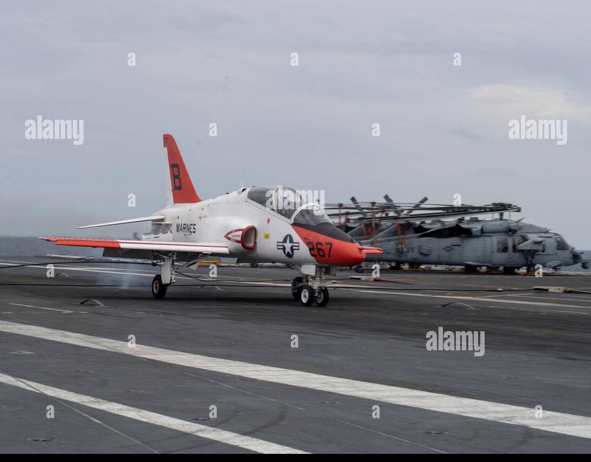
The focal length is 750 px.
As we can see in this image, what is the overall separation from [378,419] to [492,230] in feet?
182

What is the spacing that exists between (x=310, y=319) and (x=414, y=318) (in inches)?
138

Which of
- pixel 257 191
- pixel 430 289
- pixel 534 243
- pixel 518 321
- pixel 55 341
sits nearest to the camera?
pixel 55 341

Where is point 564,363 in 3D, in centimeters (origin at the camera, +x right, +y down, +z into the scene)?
(490, 241, 1375)

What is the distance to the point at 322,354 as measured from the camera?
14.0m

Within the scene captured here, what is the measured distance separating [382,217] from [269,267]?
13.3m

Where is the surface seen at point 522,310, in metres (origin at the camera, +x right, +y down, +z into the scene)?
(7.95, 2.80, 26.38)

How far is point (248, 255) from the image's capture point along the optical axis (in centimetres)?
2696

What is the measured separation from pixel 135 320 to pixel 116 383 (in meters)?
9.38

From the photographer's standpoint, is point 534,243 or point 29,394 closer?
point 29,394

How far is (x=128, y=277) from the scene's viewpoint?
44046mm

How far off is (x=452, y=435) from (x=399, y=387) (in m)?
2.90

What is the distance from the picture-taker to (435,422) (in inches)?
333

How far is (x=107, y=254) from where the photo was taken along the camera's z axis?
2802cm

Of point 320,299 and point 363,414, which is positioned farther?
point 320,299

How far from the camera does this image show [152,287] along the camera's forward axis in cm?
2786

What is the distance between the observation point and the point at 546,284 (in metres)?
45.7

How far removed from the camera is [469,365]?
1320 centimetres

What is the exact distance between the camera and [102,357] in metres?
12.9

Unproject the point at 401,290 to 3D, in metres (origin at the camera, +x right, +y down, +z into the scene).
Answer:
(5.22, 2.92, 37.05)

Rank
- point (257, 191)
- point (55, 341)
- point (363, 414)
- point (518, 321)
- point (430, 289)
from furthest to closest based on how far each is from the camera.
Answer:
1. point (430, 289)
2. point (257, 191)
3. point (518, 321)
4. point (55, 341)
5. point (363, 414)

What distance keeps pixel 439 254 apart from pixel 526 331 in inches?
1753

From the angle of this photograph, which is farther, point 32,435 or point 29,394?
point 29,394
